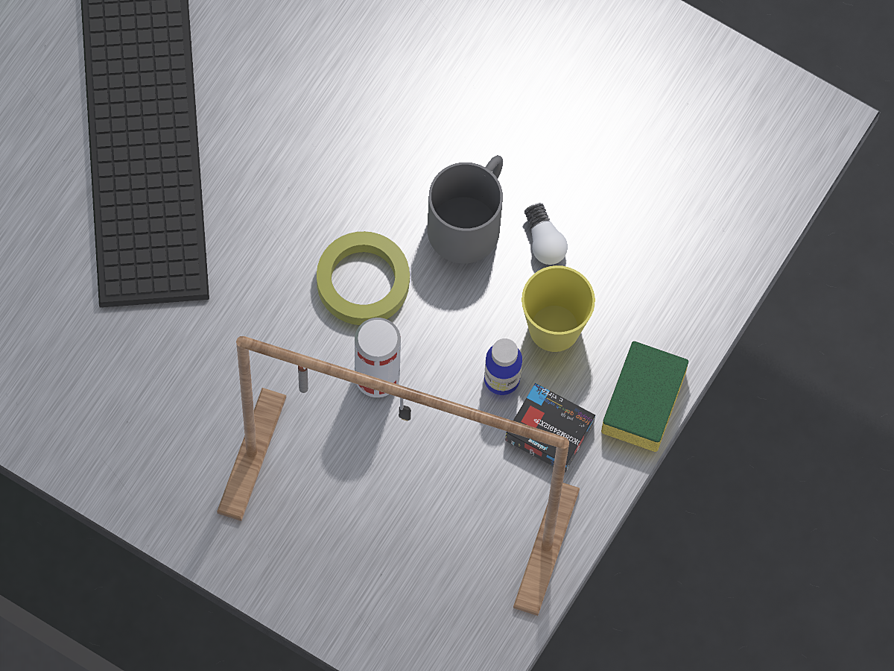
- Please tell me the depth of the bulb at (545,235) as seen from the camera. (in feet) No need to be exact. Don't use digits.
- fifteen feet
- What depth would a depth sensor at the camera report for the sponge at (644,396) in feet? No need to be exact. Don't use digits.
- fourteen feet
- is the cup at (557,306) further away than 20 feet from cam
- no
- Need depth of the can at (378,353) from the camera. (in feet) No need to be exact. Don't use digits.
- fourteen feet
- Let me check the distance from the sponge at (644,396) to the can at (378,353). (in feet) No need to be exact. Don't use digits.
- one foot
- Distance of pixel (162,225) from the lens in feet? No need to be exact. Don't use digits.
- fifteen feet
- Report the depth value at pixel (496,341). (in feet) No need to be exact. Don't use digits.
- fourteen feet
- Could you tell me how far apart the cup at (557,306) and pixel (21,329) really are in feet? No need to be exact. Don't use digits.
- two feet
